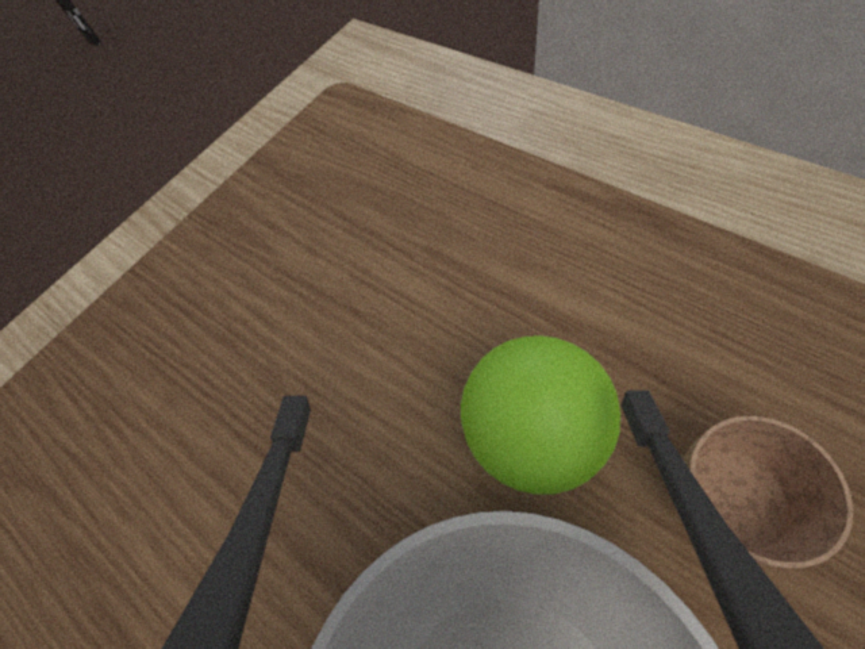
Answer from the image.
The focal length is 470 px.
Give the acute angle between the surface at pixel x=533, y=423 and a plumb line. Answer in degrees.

67 degrees

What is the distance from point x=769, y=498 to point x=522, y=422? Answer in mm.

101mm

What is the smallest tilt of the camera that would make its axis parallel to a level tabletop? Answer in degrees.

62 degrees

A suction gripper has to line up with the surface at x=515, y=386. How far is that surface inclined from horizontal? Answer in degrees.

20 degrees

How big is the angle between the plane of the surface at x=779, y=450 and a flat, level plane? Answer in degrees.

79 degrees

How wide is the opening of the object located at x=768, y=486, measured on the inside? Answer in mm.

43mm

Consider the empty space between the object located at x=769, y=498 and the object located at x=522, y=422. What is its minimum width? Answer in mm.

23mm

